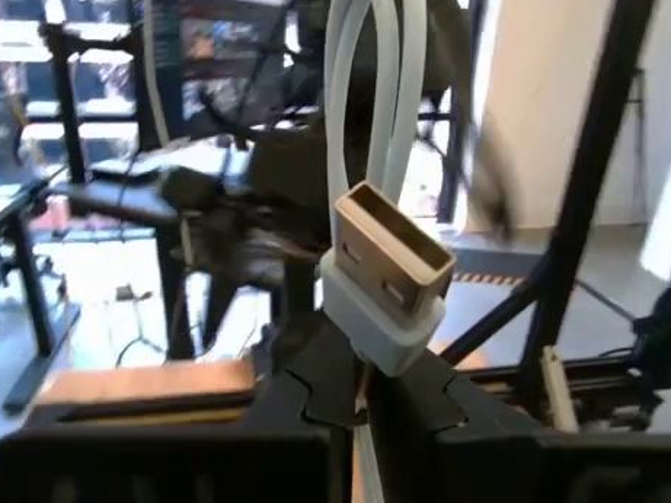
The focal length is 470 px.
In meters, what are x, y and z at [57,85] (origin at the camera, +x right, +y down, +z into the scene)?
(-0.679, -0.407, 1.107)

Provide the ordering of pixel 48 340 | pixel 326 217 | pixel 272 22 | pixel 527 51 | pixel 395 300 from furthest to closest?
1. pixel 527 51
2. pixel 48 340
3. pixel 272 22
4. pixel 326 217
5. pixel 395 300

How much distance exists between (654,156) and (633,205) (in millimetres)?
403

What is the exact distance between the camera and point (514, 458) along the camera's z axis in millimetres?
39

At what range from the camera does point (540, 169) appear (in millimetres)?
3344

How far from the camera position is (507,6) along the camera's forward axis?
9.444 feet

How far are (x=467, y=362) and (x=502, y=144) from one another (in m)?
2.743

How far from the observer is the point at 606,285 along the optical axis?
293.6 centimetres

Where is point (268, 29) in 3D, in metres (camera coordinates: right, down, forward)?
(-0.189, -0.623, 1.309)

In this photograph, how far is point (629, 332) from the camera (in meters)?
2.493

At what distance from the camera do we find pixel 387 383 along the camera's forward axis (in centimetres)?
7.7

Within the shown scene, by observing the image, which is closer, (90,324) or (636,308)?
(90,324)

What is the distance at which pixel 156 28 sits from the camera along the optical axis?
3.050 feet

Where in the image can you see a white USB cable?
(387, 282)

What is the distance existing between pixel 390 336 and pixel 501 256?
3.359 meters

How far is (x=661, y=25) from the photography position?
3057mm

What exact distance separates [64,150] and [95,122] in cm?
194.8

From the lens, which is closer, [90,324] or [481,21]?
[90,324]
